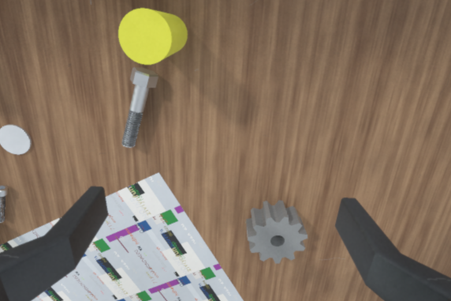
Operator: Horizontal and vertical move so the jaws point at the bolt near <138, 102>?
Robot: 0.059 metres left, then 0.011 metres up.
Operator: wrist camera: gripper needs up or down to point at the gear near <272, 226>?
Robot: Down.
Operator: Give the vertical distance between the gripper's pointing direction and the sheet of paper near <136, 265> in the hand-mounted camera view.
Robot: 0.150 metres down.
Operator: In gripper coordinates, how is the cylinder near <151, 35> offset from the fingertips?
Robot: 0.034 metres left, then 0.057 metres up, then 0.049 metres forward.
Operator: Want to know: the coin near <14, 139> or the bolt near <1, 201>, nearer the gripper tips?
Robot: The coin.
